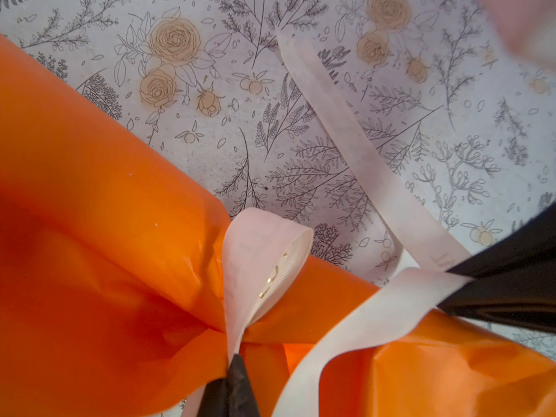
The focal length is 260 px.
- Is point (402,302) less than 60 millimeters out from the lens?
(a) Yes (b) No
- (b)
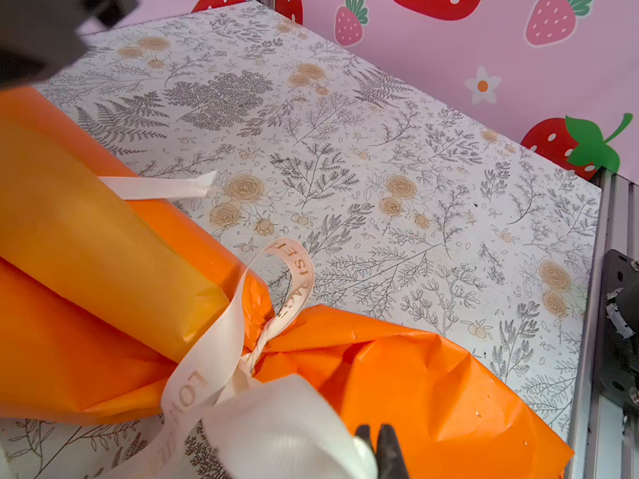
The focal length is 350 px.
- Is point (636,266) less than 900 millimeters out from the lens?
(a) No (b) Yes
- (b)
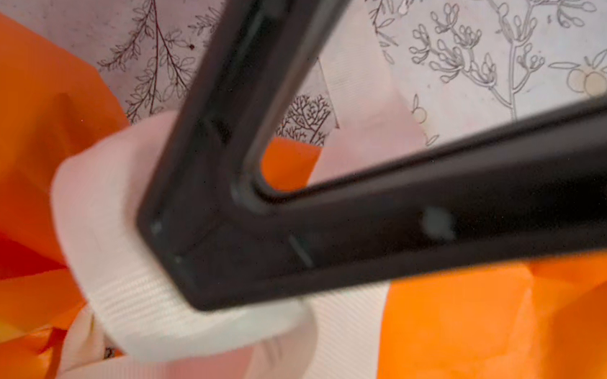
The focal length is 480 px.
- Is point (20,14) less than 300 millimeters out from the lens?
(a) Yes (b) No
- (a)
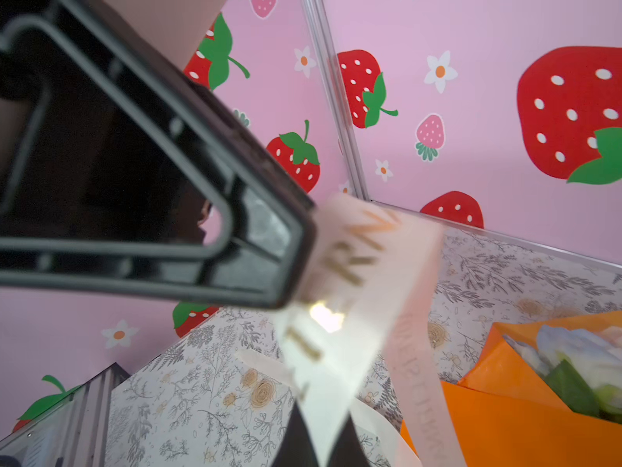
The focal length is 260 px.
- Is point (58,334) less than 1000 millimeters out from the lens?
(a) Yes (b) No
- (a)
